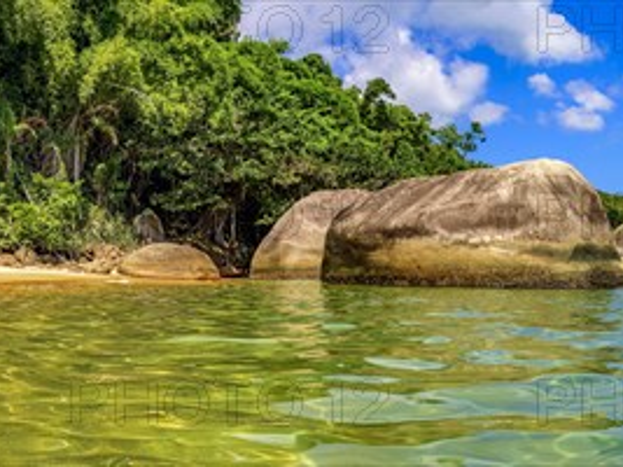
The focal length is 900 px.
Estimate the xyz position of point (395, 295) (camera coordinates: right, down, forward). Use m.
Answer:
(1.20, 0.88, 12.85)

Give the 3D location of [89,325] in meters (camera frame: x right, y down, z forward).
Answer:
(-1.95, 0.81, 7.86)

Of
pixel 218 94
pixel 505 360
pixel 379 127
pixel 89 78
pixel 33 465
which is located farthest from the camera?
pixel 379 127

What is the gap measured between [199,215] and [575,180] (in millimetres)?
14308

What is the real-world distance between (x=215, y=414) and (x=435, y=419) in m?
0.92

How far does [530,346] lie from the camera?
21.2 ft

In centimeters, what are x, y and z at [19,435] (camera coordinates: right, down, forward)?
(-110, 76, 336)

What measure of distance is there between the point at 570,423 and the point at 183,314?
620cm

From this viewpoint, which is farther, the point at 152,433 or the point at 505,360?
the point at 505,360

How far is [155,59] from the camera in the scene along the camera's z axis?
2541 cm

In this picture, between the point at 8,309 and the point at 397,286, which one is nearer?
the point at 8,309

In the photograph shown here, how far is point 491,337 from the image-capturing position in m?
7.10

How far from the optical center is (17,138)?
80.4ft

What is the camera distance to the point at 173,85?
26039mm

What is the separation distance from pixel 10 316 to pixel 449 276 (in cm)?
840

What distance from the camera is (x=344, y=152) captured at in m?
27.4

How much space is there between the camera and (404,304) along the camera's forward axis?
35.5 feet

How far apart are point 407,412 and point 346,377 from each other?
41.5 inches

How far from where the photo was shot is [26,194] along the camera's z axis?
23178 mm

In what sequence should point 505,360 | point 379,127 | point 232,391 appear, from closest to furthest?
point 232,391 → point 505,360 → point 379,127

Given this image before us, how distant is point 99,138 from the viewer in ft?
90.6

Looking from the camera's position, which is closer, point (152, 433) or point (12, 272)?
point (152, 433)

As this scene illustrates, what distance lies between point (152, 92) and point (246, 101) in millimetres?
3751
